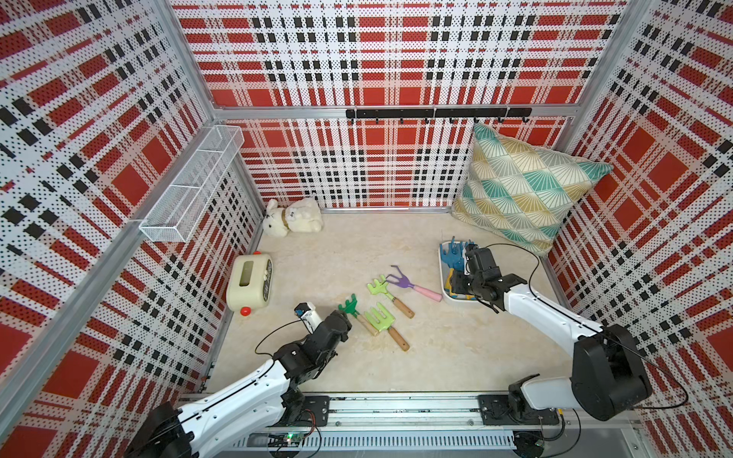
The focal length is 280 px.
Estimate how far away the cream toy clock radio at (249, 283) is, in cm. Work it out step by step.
True size ≈ 20.7 cm
Opposite edges: (249, 253), (249, 313)
Apparent size = 313 - 253 = 60 px
Distance = focal length * true size / apparent size = 280 * 20.7 / 60 = 96.6 cm
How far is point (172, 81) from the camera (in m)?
0.764
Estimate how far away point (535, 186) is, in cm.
89.4
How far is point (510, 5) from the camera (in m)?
0.721
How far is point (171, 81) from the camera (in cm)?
76.4
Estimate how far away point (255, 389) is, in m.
0.517
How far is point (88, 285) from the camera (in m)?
0.519
